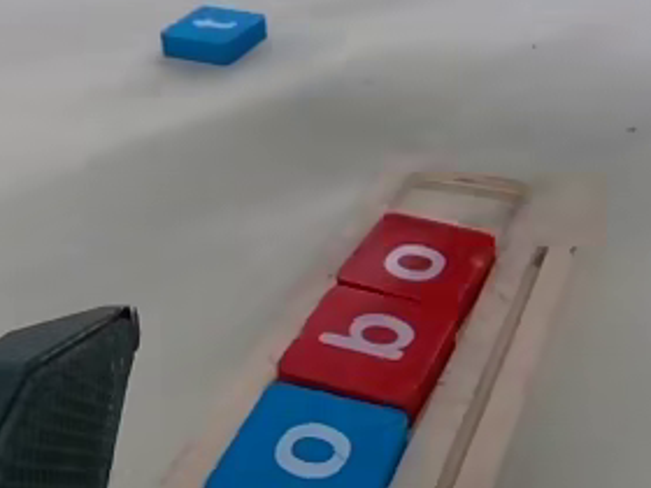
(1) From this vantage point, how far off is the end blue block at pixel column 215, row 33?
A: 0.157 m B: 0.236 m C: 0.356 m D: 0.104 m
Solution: C
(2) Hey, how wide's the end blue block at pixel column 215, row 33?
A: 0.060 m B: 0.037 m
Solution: B
